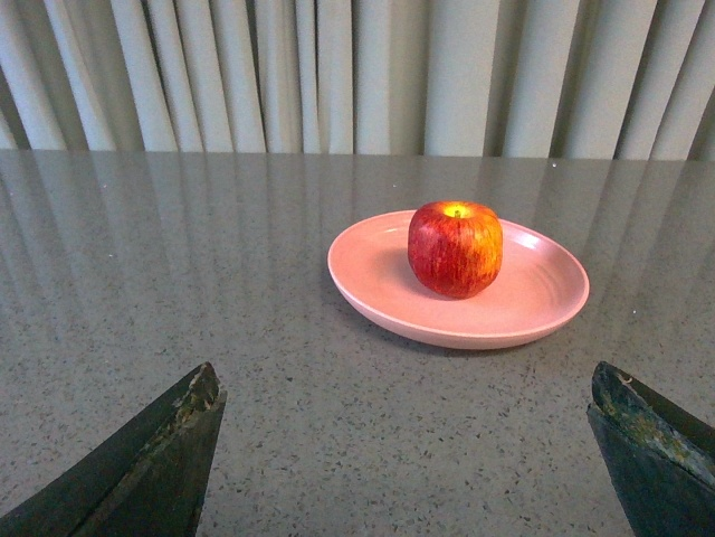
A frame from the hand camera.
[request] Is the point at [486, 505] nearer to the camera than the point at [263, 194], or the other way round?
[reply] the point at [486, 505]
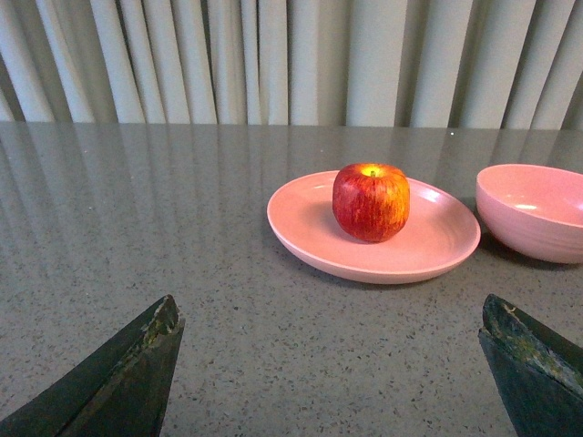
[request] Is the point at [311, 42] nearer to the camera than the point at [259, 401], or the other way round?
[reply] the point at [259, 401]
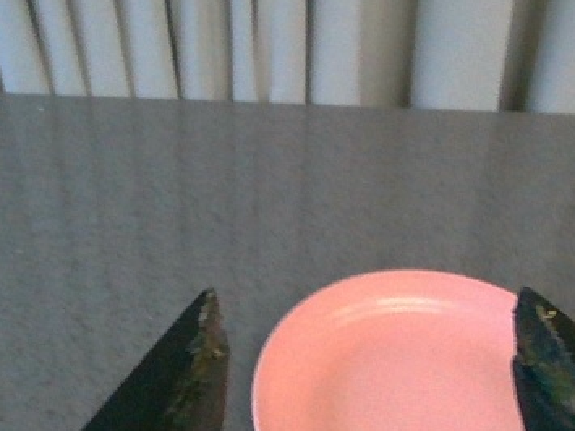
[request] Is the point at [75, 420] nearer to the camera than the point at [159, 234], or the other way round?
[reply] the point at [75, 420]
